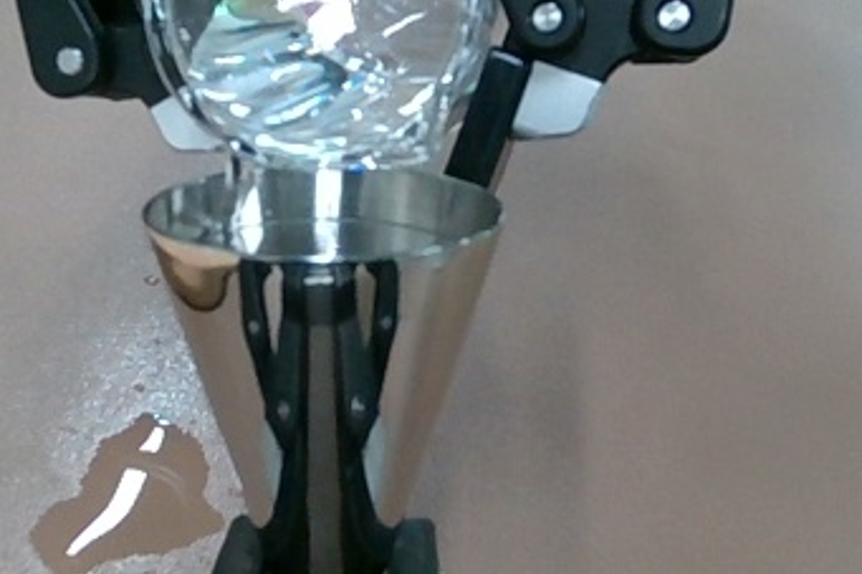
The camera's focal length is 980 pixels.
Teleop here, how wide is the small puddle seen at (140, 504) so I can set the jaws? 4.2 cm.
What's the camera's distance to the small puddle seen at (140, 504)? 23.9 cm.
